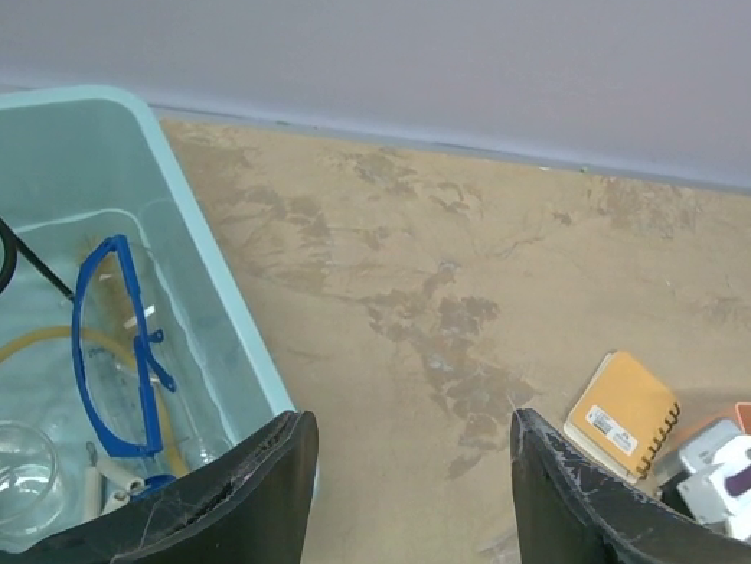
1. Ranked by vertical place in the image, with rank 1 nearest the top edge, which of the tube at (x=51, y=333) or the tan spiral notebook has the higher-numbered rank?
The tan spiral notebook.
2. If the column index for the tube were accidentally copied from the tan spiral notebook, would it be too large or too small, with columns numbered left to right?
Too large.
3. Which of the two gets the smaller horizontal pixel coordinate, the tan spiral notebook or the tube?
The tube.
